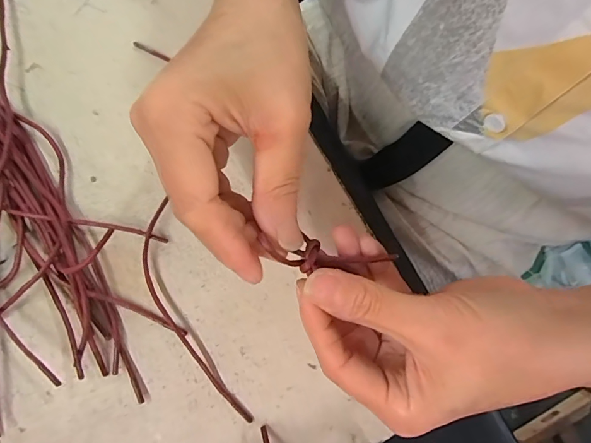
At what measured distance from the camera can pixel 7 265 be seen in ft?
0.771

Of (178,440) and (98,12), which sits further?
(98,12)

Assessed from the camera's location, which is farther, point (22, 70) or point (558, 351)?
point (22, 70)

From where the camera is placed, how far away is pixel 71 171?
0.247 meters

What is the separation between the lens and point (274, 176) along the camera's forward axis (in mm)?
168

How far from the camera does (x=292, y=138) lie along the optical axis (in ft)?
0.536

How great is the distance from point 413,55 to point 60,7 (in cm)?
23.6

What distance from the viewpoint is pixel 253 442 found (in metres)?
0.224

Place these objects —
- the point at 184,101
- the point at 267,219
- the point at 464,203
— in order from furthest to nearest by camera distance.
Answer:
the point at 464,203
the point at 267,219
the point at 184,101

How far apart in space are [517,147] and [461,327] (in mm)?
144

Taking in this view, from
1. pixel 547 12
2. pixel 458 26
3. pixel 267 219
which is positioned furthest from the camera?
pixel 458 26

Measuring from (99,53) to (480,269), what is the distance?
36.7 centimetres

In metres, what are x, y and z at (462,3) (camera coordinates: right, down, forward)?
(0.087, -0.114, 0.214)

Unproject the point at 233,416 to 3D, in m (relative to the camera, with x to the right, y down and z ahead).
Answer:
(-0.036, 0.111, 0.226)

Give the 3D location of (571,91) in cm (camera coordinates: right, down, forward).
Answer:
(13.8, -6.5, 20.6)

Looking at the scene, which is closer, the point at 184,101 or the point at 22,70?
the point at 184,101

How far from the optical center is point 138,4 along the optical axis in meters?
0.277

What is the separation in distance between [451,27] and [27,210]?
266mm

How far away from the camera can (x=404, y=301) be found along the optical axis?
0.171m

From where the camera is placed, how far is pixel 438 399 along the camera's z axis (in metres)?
0.168

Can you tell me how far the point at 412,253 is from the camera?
367 millimetres

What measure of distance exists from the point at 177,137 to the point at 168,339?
0.449ft

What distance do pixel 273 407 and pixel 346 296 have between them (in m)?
0.099
